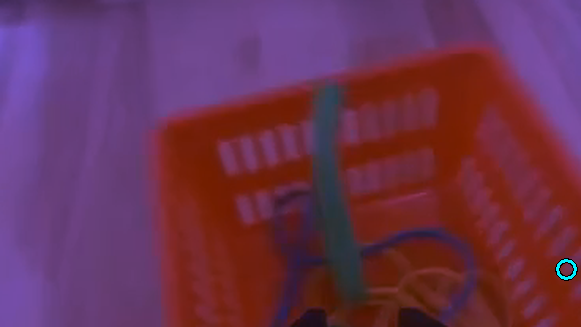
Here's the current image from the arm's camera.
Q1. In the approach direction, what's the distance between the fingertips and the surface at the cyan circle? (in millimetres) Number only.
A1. 35

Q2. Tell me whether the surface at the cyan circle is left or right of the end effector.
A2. right

